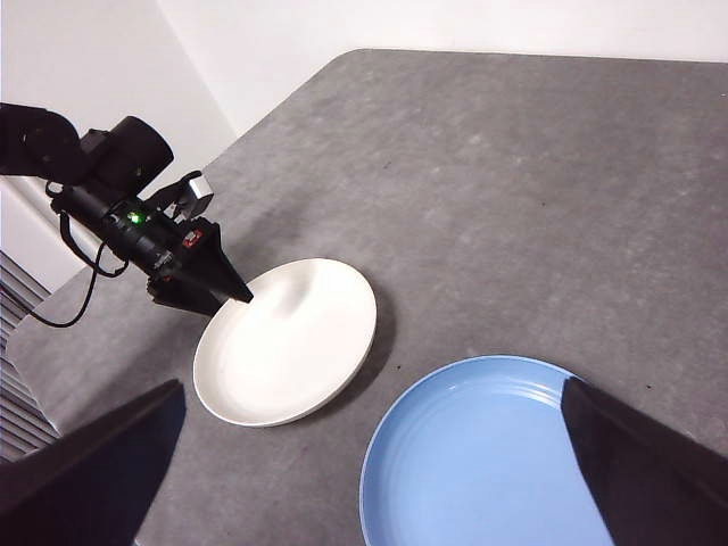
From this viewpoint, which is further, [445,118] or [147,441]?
[445,118]

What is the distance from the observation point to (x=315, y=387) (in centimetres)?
47.7

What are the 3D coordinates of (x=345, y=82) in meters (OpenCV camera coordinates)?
(-0.048, -0.327, 0.890)

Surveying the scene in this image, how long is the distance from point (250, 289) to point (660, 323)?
1.330 ft

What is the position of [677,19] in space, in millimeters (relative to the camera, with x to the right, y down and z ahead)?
(358, -297, 604)

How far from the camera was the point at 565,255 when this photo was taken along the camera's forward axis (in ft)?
1.61

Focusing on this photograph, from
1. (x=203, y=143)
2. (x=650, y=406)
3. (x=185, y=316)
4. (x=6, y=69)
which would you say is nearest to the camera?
(x=650, y=406)

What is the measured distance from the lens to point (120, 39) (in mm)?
1250

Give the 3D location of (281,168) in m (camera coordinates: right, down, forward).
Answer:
(-0.138, -0.154, 0.772)

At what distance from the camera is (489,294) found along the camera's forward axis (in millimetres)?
491

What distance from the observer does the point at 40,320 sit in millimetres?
671

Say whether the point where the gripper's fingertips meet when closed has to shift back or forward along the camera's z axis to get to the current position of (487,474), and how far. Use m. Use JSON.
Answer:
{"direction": "forward", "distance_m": 0.257}

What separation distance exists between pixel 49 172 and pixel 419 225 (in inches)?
14.26

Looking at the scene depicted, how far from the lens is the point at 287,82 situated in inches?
46.98

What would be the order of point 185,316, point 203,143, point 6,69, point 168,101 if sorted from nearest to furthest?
point 185,316 < point 6,69 < point 168,101 < point 203,143

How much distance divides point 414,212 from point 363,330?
17.9 cm

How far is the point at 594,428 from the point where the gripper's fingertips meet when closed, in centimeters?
4.8

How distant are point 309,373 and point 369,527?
15.8 cm

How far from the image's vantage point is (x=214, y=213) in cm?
75.2

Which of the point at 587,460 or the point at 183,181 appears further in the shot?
the point at 183,181

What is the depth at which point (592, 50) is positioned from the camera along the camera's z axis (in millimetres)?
697

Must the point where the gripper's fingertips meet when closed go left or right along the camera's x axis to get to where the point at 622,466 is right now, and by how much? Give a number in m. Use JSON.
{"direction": "right", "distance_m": 0.046}

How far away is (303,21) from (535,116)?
578mm

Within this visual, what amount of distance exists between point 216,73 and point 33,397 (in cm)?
101.2

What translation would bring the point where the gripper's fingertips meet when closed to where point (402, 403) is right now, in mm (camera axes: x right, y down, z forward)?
(22, 77, 292)

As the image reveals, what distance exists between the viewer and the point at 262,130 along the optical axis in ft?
2.87
